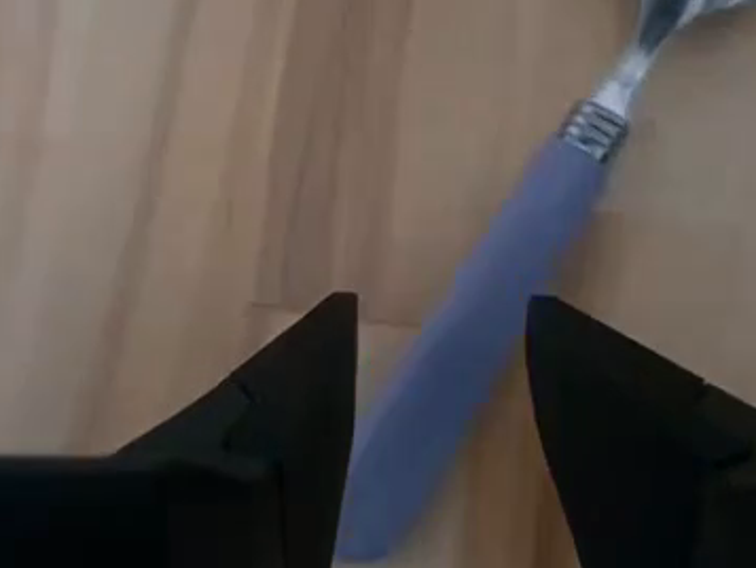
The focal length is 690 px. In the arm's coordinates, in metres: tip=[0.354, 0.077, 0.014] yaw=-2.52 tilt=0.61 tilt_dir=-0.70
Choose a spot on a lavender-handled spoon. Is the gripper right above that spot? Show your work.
Lavender-handled spoon: pixel (558, 227)
Spot straight below the gripper: (463, 339)
Error right in the image ≈ 0.018 m
Error up in the image ≈ 0.020 m
Image right, in the arm's axes = (cos(yaw), sin(yaw)) = (cos(-2.52), sin(-2.52)) = (-0.813, -0.582)
Image up, in the arm's axes = (-sin(yaw), cos(yaw)) = (0.582, -0.813)
Move = error right × image right + error up × image up = 0.018 × (-0.813, -0.582) + 0.020 × (0.582, -0.813) = (-0.003, -0.027) m
Goal = tip + move = (0.354, 0.077) + (-0.003, -0.027) = (0.351, 0.050) m
Distance to move = √((-0.003)² + (-0.027)²) = 0.027 m
Lined up (within 0.02 m)? 0.027 ≥ 0.02, so no
